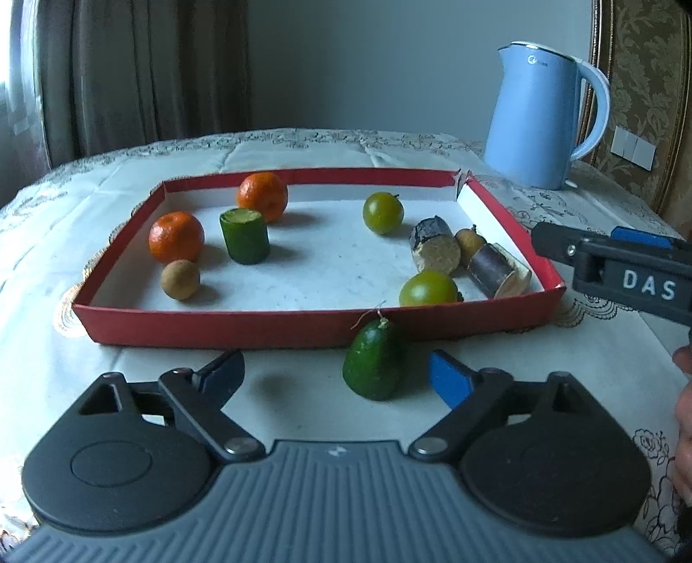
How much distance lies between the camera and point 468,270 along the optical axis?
23.5 centimetres

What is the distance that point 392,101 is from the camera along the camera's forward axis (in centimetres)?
102.5

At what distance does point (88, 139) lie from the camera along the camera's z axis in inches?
21.68

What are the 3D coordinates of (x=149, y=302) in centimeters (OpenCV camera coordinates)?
(-12.8, 1.8, 19.3)

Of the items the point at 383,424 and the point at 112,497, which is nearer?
the point at 112,497

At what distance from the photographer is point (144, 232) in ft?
0.79

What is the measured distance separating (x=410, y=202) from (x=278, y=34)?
1081 mm

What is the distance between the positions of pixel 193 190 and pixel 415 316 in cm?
24.7

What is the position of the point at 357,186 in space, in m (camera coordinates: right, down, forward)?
(0.019, -0.088, 0.310)

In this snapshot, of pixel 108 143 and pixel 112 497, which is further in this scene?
pixel 108 143

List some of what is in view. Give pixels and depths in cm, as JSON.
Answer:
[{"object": "tablecloth", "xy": [302, 415], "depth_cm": 14.4}, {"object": "red tray", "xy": [242, 325], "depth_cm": 15.4}]

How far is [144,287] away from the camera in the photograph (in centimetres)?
20.5

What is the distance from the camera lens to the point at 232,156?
0.43 m

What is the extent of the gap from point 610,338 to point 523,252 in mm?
104

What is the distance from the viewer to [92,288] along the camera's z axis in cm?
16.6

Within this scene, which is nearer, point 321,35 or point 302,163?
point 302,163

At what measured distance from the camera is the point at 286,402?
0.15 m

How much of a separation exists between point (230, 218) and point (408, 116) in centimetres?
103.5
